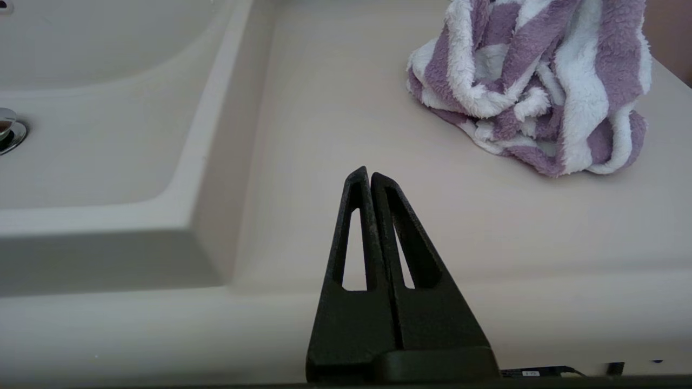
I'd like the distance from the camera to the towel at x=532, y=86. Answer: About 22.2 centimeters.
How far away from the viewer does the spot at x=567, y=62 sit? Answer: Estimated at 21.1 centimeters.
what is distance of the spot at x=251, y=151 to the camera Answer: Around 26.1 centimeters.
